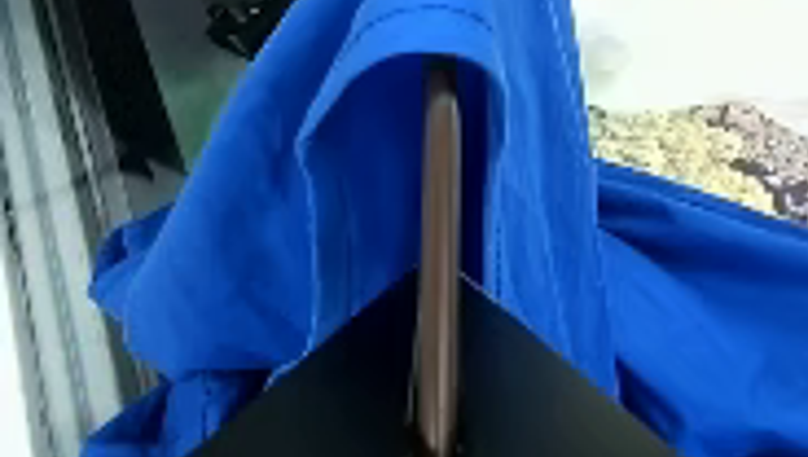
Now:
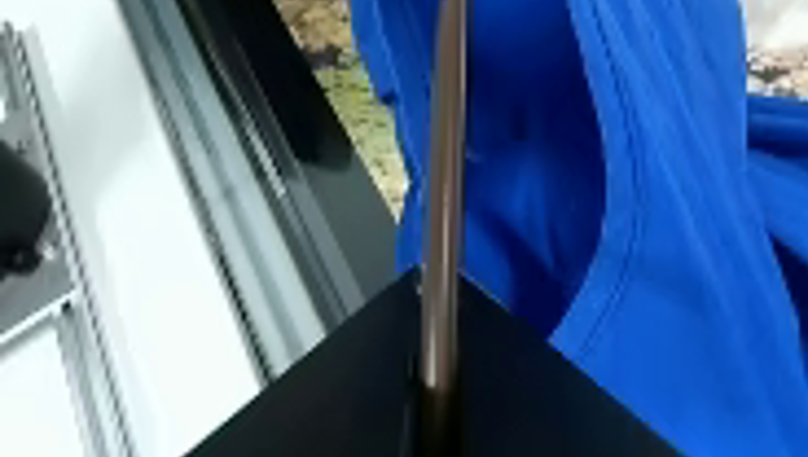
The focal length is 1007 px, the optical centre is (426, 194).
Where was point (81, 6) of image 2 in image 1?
out of view
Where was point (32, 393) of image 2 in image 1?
out of view
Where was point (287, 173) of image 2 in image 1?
[107, 186]
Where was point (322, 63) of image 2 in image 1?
[165, 77]
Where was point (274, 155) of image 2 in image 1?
[97, 166]
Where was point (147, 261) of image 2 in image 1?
out of view
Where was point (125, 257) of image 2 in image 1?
out of view
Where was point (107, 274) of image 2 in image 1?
out of view
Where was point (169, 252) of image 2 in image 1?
out of view
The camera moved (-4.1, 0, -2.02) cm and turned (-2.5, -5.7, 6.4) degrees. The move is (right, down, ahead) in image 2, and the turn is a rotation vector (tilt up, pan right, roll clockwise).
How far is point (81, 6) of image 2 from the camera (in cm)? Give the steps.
Match in image 1: out of view, so can't triangulate
Estimated depth ≈ 79.9 cm
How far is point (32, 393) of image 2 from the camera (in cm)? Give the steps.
Match in image 1: out of view, so can't triangulate
Estimated depth ≈ 58.5 cm
